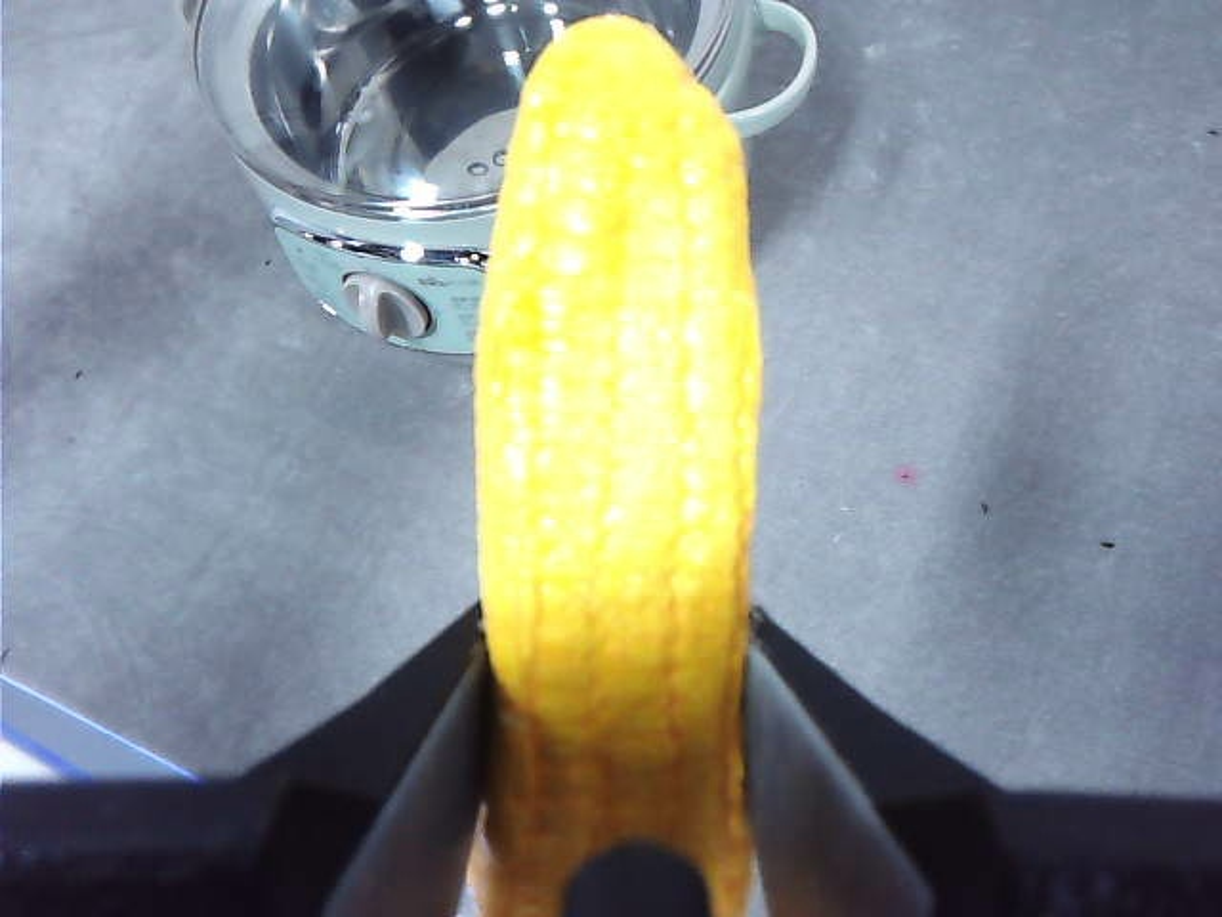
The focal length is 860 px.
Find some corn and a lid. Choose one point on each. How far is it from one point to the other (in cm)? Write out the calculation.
Corn: at (617, 363), depth ≈ 9.8 cm
Lid: at (371, 106), depth ≈ 45.8 cm
Gap in the image plane ≈ 22.0 cm
Depth gap = 45.8 - 9.8 = 36.0 cm
Distance = sqrt(gap in the image plane^2 + depth gap^2) = sqrt(22.0^2 + 36.0^2) = 42.2 cm
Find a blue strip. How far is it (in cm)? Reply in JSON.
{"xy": [6, 679], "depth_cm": 42.2}
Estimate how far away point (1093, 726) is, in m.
0.35
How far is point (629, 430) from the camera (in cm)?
9.7
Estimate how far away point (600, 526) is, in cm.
9.8
